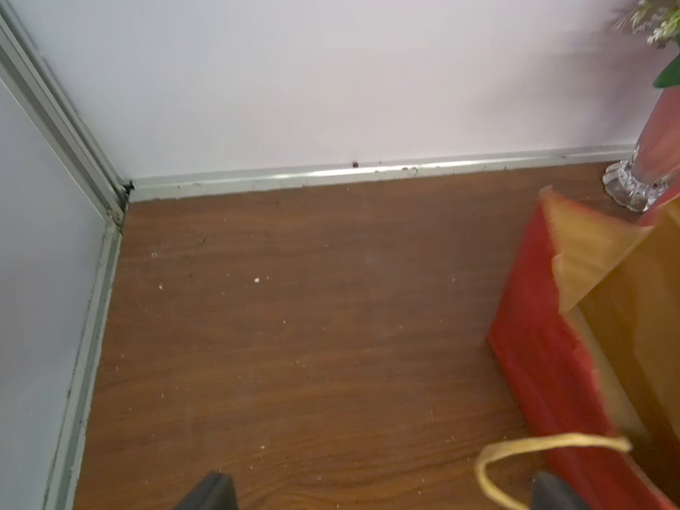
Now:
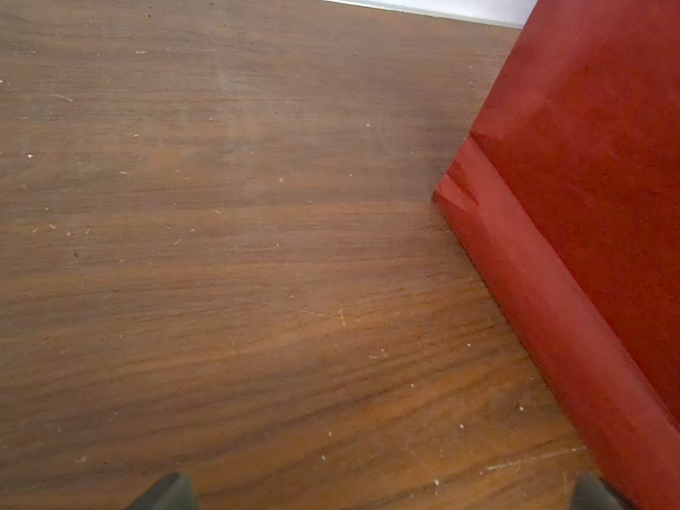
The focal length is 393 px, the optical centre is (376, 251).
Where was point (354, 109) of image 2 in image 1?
[444, 269]
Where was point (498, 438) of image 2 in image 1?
[516, 496]
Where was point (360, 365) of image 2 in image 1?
[440, 446]
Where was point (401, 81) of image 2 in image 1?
[478, 238]
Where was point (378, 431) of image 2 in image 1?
[447, 483]
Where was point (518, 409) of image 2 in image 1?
[531, 481]
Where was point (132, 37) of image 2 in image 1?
[320, 235]
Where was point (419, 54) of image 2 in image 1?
[493, 210]
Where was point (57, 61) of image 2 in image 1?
[288, 259]
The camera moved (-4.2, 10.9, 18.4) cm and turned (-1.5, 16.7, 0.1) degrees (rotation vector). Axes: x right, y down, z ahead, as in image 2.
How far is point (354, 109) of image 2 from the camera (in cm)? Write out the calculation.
In image 1: (444, 269)
Lens distortion: small, but non-square pixels can throw off triangulation
Estimated depth ≈ 30.1 cm
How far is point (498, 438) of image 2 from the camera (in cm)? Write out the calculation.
In image 1: (516, 496)
Lens distortion: small, but non-square pixels can throw off triangulation
Estimated depth ≈ 19.5 cm
